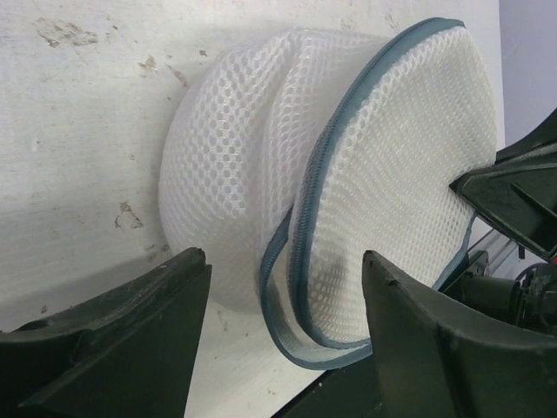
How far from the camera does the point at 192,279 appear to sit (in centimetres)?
12.8

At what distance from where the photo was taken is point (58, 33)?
15.4 cm

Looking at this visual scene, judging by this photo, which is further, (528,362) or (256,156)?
(256,156)

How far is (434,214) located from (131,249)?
15.8cm

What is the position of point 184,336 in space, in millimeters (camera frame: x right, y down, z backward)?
(-30, 40, -120)

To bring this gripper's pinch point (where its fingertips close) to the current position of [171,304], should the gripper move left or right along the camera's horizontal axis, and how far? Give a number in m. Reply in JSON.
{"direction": "left", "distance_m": 0.032}

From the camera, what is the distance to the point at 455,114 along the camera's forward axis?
0.590ft

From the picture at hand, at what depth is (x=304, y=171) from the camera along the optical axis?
134 millimetres

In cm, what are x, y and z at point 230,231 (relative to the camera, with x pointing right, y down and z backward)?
(-1.9, 0.9, -15.2)

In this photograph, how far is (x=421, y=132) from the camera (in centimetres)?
16.7

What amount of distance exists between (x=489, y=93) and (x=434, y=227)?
0.251 ft

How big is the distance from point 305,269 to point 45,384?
0.09 m

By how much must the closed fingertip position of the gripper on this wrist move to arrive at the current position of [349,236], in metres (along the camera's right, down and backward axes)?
(0.027, -0.008, -0.003)

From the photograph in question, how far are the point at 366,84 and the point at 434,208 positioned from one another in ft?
0.34

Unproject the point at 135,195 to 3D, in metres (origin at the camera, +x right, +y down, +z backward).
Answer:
(-0.066, -0.006, -0.177)

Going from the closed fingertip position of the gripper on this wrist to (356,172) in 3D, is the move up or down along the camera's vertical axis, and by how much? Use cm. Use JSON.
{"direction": "up", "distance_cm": 3.2}

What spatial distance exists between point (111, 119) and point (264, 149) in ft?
0.25

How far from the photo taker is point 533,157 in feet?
0.73

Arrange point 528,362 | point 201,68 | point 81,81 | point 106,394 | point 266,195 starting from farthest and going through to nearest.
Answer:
point 201,68, point 81,81, point 266,195, point 106,394, point 528,362

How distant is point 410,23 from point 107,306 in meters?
0.38

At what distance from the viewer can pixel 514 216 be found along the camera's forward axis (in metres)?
0.22

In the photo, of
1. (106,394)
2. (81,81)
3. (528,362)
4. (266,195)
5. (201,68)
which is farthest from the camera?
(201,68)

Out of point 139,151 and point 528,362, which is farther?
point 139,151

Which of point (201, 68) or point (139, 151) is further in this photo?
point (201, 68)

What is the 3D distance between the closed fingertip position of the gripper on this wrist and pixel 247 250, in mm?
15

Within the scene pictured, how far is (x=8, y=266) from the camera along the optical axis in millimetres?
144

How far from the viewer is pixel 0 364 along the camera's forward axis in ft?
0.16
